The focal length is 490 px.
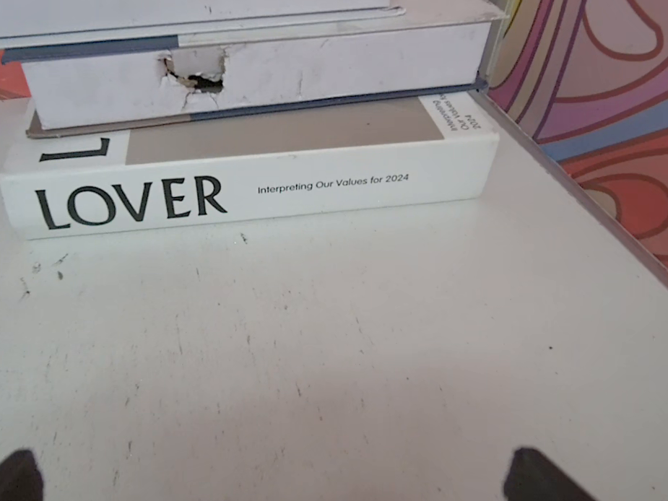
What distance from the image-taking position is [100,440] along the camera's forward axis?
186 mm

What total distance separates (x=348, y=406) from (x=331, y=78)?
0.167m

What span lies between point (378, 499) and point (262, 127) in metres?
0.179

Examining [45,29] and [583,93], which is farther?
[583,93]

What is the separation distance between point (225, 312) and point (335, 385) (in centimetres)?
6.1

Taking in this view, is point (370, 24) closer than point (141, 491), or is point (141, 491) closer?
point (141, 491)

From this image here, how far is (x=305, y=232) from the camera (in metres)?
0.274

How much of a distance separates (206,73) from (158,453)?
179 mm

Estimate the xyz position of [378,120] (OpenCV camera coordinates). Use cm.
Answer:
(2.5, -7.2, 28.2)

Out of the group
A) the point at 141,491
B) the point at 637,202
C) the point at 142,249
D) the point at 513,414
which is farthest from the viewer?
the point at 637,202

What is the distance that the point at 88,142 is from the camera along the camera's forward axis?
24.9 centimetres

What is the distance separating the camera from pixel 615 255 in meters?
0.288

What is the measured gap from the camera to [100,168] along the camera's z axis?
236 mm

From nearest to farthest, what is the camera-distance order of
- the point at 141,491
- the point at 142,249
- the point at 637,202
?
the point at 141,491, the point at 142,249, the point at 637,202

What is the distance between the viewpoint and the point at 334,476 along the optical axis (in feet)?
0.622

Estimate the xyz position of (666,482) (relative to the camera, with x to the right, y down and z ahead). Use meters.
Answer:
(0.124, 0.080, 0.207)

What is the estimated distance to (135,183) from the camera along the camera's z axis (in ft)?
0.799

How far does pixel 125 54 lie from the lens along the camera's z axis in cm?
23.6

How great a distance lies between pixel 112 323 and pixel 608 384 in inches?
8.82

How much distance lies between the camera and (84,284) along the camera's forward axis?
0.234 meters

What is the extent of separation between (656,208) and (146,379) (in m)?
0.333

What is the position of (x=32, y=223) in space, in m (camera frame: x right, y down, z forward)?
(-0.162, -0.014, 0.245)
